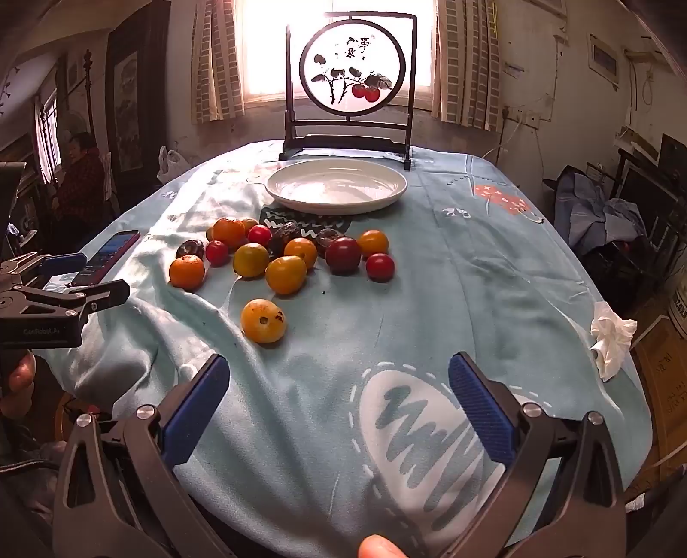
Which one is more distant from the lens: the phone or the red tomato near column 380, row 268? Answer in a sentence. Comparing the phone with the red tomato near column 380, row 268, the object at greater depth is the phone.
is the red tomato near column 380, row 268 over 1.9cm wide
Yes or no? yes
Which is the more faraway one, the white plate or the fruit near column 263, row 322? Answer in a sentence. Given the white plate and the fruit near column 263, row 322, the farther one from the lens is the white plate.
